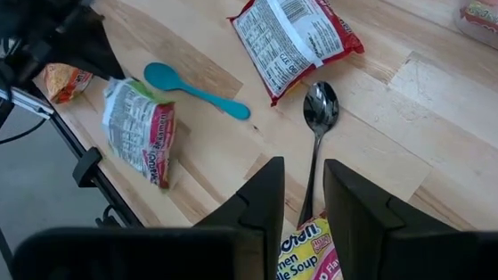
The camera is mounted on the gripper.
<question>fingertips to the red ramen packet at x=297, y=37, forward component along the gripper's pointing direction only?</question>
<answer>218 mm</answer>
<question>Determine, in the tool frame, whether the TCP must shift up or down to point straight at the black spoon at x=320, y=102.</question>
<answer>down</answer>
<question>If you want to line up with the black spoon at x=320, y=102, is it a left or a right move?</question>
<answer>right</answer>
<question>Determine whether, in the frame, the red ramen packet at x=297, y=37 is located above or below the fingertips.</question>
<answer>above</answer>
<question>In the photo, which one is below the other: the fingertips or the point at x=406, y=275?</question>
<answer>the point at x=406, y=275</answer>
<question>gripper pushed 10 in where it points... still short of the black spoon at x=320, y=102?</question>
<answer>no</answer>
